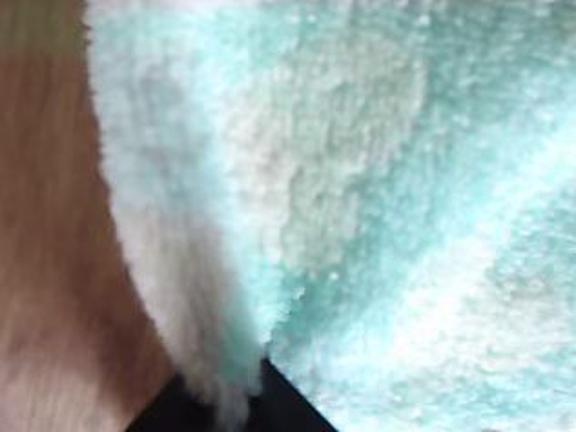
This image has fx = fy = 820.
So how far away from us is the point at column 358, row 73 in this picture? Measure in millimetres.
Approximately 115mm.
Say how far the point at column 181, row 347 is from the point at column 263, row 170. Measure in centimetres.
Approximately 2.9cm.
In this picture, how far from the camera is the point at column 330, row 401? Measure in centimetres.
Approximately 13.1cm.
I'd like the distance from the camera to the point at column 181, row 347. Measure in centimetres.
Approximately 11.9cm.
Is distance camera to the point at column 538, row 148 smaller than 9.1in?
Yes.
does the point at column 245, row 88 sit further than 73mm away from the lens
Yes.
